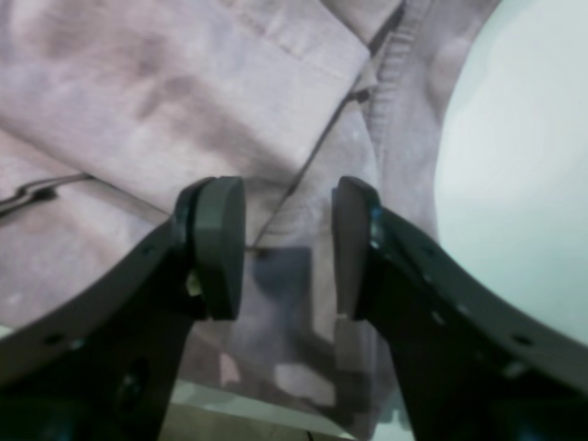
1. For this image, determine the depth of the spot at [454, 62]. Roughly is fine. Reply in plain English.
As far as I can tell, the spot at [454, 62] is 128 mm from the camera.
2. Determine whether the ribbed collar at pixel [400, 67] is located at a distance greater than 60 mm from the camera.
Yes.
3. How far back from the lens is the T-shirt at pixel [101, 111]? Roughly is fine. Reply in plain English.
The camera depth at the T-shirt at pixel [101, 111] is 130 mm.
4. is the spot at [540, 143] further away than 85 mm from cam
Yes.
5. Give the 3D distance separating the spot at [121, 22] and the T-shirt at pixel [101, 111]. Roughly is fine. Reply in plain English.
The 3D distance between the spot at [121, 22] and the T-shirt at pixel [101, 111] comes to 33 mm.
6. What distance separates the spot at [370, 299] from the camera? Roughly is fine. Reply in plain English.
The camera sees the spot at [370, 299] at a depth of 89 mm.
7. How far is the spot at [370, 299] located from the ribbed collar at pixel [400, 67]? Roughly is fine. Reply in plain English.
The segment joining the spot at [370, 299] and the ribbed collar at pixel [400, 67] has a length of 86 mm.
